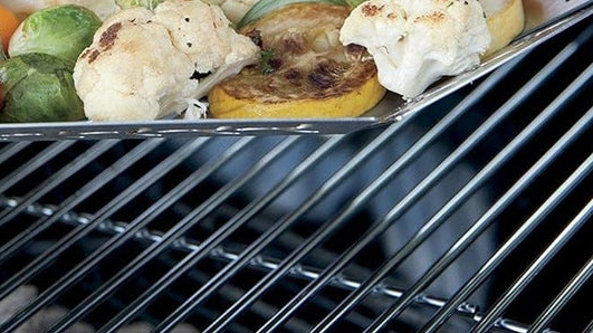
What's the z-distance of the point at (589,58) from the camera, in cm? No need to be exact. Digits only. 69
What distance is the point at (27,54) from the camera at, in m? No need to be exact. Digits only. 0.62
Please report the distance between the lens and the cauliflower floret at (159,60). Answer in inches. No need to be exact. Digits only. 23
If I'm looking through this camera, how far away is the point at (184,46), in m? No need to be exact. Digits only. 0.60
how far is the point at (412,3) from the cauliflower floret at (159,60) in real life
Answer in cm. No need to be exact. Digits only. 8
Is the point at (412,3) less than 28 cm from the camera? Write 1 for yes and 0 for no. 0
